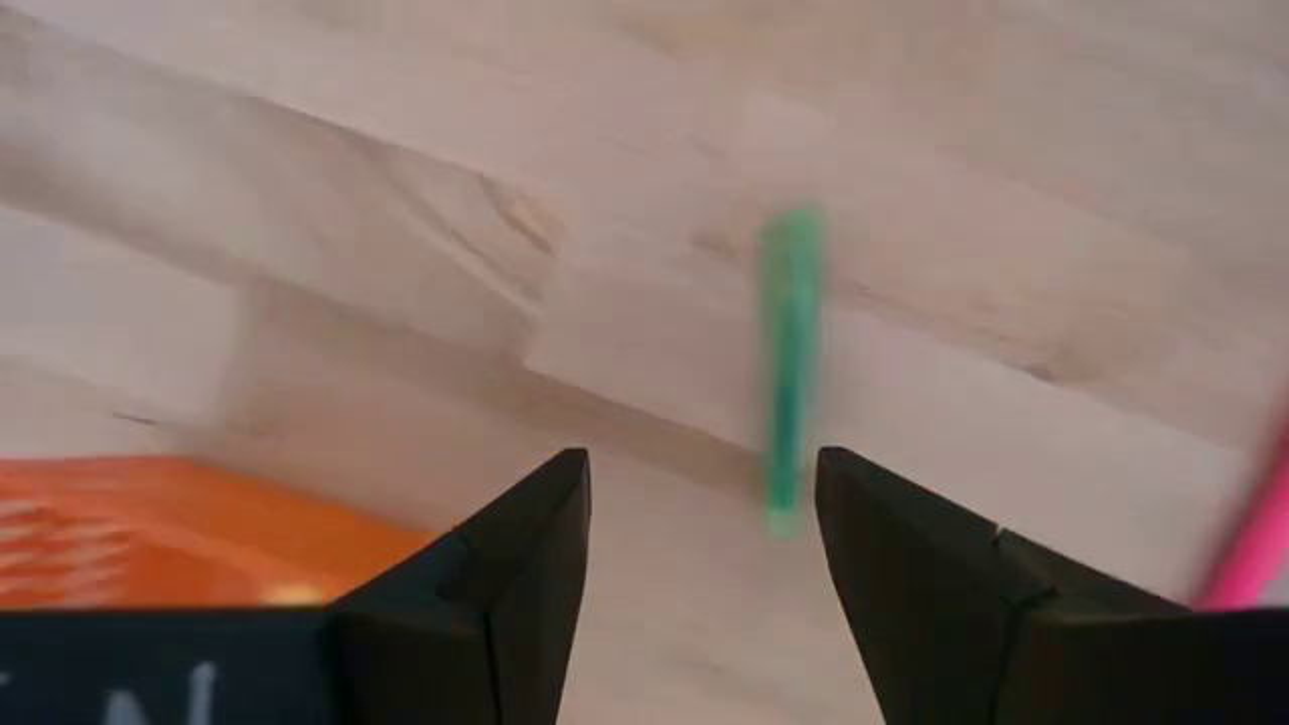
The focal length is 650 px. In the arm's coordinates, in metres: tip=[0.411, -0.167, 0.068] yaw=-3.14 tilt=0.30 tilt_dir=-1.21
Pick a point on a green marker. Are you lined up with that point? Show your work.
Green marker: pixel (790, 363)
Where the gripper would land: (716, 420)
Error right in the image ≈ 0.020 m
Error up in the image ≈ 0.016 m
Image right, in the arm's axes = (cos(yaw), sin(yaw)) = (cos(-3.14), sin(-3.14)) = (-1.000, -0.002)
Image up, in the arm's axes = (-sin(yaw), cos(yaw)) = (0.002, -1.000)
Move = error right × image right + error up × image up = 0.020 × (-1.000, -0.002) + 0.016 × (0.002, -1.000) = (-0.020, -0.016) m
Goal = tip + move = (0.411, -0.167) + (-0.020, -0.016) = (0.391, -0.183) m
Length of the move = √((-0.020)² + (-0.016)²) = 0.026 m
Lined up (within 0.02 m)? 0.026 ≥ 0.02, so no
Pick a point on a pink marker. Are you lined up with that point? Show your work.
Pink marker: pixel (1253, 554)
Where the gripper would land: (716, 420)
Error right in the image ≈ 0.146 m
Error up in the image ≈ -0.035 m
Image right, in the arm's axes = (cos(yaw), sin(yaw)) = (cos(-3.14), sin(-3.14)) = (-1.000, -0.002)
Image up, in the arm's axes = (-sin(yaw), cos(yaw)) = (0.002, -1.000)
Move = error right × image right + error up × image up = 0.146 × (-1.000, -0.002) + (-0.035) × (0.002, -1.000) = (-0.146, 0.035) m
Goal = tip + move = (0.411, -0.167) + (-0.146, 0.035) = (0.265, -0.132) m
Length of the move = √((-0.146)² + 0.035²) = 0.150 m
Lined up (within 0.02 m)? 0.150 ≥ 0.02, so no
